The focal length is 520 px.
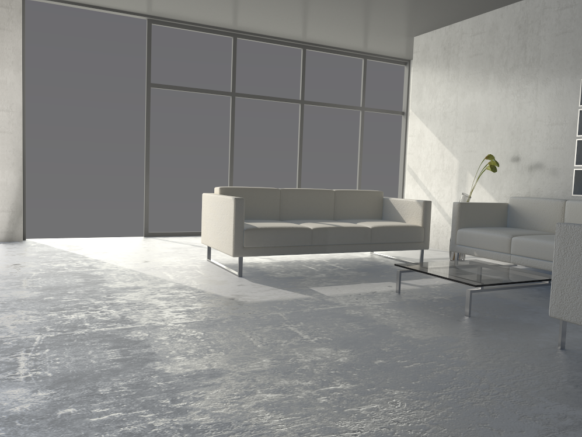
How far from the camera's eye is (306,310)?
2.96m

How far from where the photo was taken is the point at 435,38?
5.93 meters

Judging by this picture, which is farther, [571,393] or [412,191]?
[412,191]

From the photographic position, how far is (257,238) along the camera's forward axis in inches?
153

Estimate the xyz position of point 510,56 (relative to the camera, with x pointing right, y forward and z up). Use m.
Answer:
(2.13, 5.00, 1.56)

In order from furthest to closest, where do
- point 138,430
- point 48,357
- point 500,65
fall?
point 500,65 > point 48,357 > point 138,430

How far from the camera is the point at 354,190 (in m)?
4.96

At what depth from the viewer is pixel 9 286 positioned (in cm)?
329

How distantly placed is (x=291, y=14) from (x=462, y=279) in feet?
12.2

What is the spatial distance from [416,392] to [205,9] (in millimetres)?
4823

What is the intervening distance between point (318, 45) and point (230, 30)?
3.98ft

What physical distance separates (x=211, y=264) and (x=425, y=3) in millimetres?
3270

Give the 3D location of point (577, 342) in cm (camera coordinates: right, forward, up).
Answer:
(141, 255, -61)

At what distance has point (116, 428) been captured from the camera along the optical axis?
5.01ft

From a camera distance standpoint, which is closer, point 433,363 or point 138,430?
point 138,430

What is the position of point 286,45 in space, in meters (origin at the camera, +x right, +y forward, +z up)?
(-0.05, 6.62, 2.21)

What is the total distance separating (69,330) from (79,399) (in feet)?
2.66

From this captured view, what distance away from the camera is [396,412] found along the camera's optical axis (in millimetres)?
1697

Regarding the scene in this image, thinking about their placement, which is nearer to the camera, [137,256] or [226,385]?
[226,385]

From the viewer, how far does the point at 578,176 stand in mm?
4446

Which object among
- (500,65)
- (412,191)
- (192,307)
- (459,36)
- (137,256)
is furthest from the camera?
(412,191)

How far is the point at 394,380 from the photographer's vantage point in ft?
6.47

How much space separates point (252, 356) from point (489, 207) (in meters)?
3.22
